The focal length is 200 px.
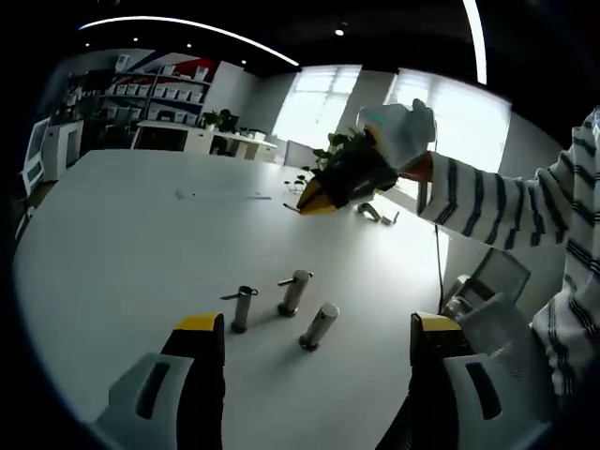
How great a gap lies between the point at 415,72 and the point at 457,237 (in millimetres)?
2406

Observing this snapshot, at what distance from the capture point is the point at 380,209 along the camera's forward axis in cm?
118.0

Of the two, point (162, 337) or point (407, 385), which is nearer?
point (162, 337)

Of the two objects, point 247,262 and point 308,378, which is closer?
point 308,378

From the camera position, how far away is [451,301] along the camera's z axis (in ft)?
3.37

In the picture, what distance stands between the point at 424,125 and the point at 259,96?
18.753 feet

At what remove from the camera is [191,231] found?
0.32m

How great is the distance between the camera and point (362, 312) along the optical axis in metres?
0.30

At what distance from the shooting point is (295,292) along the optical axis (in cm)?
22.7

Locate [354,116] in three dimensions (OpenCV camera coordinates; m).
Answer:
(0.620, -1.709, 2.614)

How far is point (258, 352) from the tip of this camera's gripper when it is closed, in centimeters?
11.5

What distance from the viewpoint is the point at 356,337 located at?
0.25 m

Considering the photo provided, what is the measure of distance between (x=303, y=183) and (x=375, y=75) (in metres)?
2.86

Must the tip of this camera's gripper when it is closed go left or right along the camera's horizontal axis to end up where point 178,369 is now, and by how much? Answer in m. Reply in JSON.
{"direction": "left", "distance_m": 0.056}

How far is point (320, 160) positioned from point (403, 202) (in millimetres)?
1866

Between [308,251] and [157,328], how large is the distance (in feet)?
1.05

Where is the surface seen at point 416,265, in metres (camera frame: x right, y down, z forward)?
(0.335, 0.118, 0.579)

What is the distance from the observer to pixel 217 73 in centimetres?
346.7

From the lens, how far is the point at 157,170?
48.4 cm

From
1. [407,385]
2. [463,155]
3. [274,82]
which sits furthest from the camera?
[274,82]

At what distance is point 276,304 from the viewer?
254 mm

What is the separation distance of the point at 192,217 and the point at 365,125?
1.178ft

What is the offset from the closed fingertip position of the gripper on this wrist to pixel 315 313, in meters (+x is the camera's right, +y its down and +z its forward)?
(-0.001, 0.061, 0.150)

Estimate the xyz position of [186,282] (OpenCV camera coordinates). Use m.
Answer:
(-0.168, 0.070, 0.216)

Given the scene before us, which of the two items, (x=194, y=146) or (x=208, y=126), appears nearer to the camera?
(x=194, y=146)

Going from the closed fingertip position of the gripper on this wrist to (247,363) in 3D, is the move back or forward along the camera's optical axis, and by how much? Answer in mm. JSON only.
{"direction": "forward", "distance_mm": 46}

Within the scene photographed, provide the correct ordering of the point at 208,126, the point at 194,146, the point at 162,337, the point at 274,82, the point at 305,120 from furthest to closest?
the point at 274,82 > the point at 305,120 > the point at 208,126 > the point at 194,146 > the point at 162,337
